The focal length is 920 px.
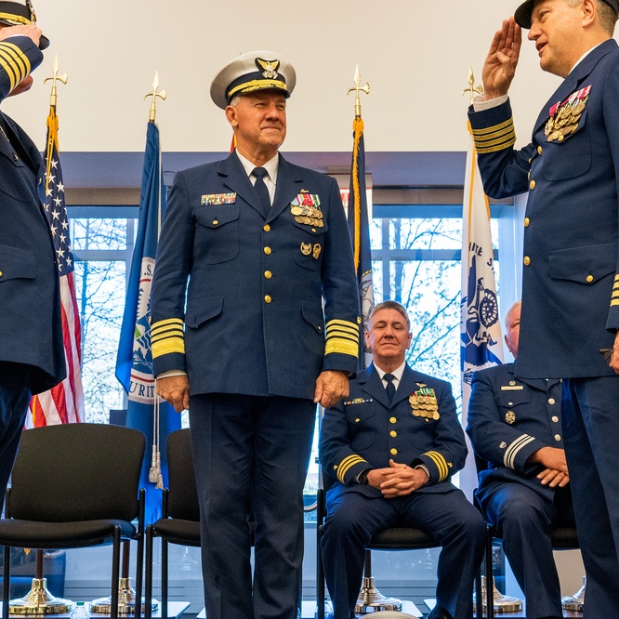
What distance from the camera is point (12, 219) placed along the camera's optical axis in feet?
6.60

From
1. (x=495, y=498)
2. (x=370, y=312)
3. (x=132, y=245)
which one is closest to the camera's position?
(x=495, y=498)

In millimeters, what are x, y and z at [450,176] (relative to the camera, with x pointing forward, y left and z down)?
(4970, -749, -709)

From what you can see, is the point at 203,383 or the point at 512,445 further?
the point at 512,445

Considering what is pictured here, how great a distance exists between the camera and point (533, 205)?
87.7 inches

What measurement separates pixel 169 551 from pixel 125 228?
1777 mm

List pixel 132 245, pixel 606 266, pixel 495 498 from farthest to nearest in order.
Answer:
pixel 132 245 → pixel 495 498 → pixel 606 266

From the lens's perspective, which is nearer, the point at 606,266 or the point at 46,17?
the point at 606,266

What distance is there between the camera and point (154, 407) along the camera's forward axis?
4201 millimetres

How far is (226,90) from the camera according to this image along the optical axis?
114 inches

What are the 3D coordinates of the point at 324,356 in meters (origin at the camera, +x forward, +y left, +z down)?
(2.75, -0.05, 0.14)

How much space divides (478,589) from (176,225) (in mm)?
1818

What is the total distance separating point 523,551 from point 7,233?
207 centimetres

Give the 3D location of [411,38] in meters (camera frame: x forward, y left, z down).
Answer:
(4.68, -0.51, -1.35)

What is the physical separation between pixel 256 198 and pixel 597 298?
45.4 inches

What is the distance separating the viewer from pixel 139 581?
3457 millimetres

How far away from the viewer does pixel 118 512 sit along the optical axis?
11.8ft

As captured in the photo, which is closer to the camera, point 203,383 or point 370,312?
point 203,383

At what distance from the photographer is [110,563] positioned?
15.3ft

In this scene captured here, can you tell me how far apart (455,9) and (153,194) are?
1786 mm

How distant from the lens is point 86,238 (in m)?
5.09

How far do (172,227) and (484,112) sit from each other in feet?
3.22

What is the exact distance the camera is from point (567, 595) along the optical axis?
421 cm
